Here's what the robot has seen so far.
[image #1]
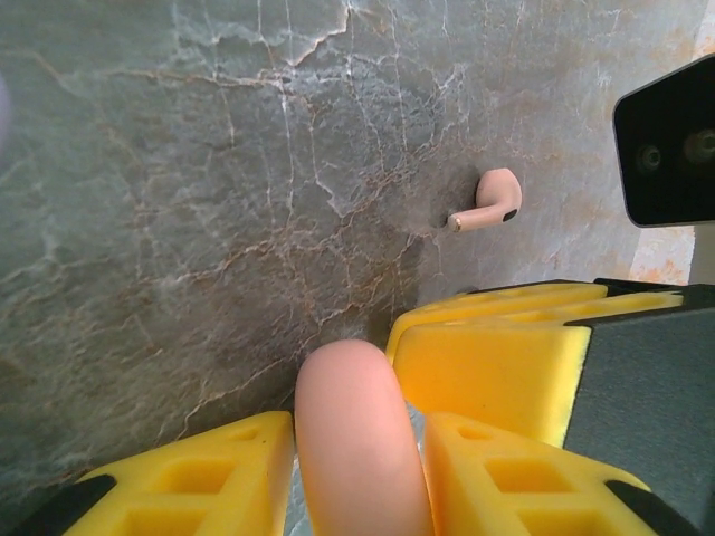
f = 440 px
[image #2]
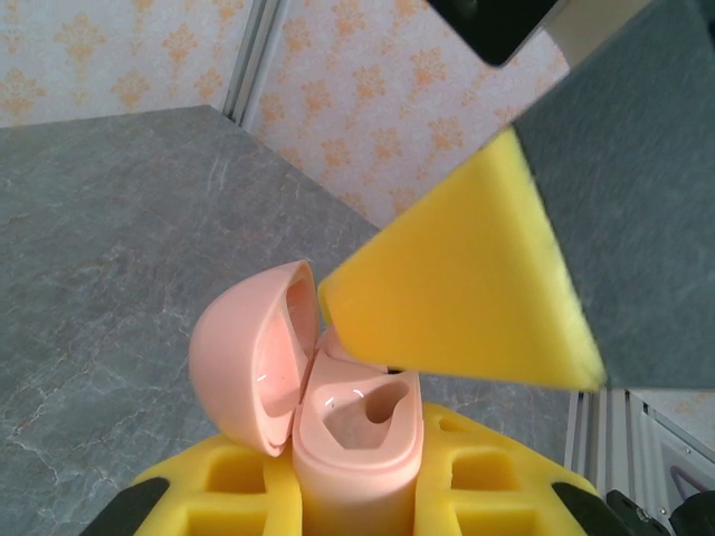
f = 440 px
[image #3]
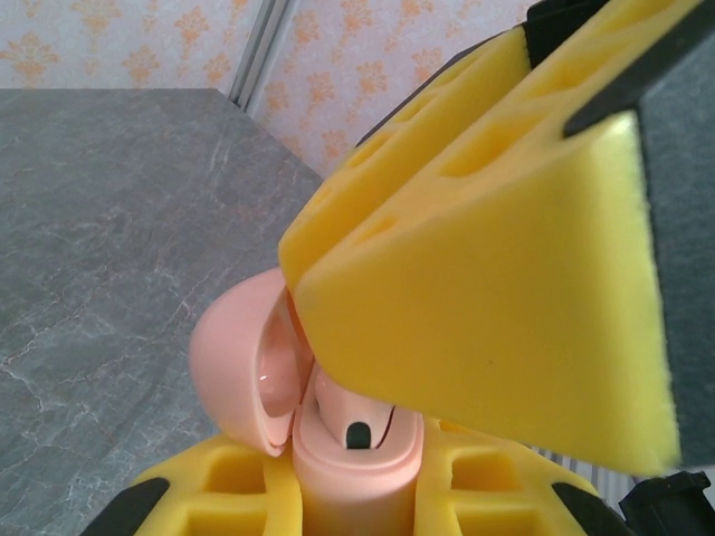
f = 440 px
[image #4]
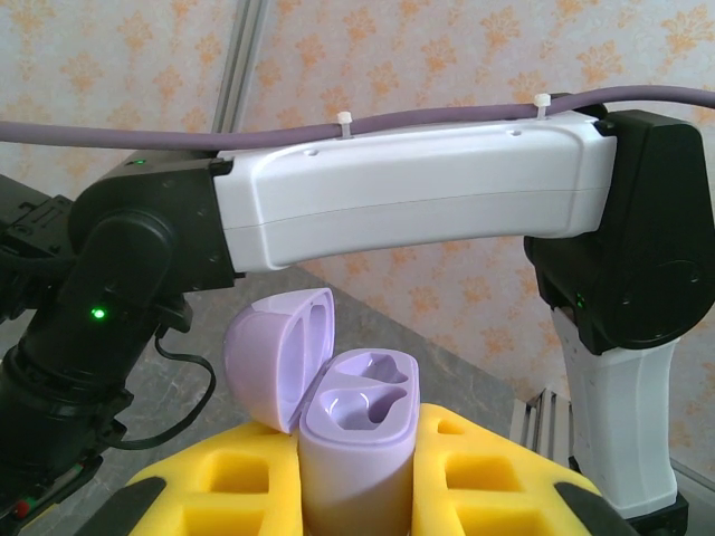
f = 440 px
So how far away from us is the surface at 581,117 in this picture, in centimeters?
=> 21.1 centimetres
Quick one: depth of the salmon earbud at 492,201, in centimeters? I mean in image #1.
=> 14.3 centimetres
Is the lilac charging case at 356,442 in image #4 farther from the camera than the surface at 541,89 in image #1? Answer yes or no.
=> No
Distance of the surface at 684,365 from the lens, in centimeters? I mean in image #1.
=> 8.3 centimetres
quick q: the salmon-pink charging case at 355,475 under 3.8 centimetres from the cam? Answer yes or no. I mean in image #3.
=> No
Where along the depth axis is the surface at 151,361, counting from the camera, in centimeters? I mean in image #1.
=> 7.1 centimetres
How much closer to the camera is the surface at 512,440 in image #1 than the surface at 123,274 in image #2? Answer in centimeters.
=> 33.3 centimetres
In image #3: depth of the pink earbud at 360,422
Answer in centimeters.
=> 6.3 centimetres
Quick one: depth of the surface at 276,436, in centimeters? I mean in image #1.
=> 7.7 centimetres
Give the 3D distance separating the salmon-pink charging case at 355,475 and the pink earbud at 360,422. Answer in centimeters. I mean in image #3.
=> 0.7 centimetres
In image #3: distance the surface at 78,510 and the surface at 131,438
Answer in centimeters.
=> 5.1 centimetres
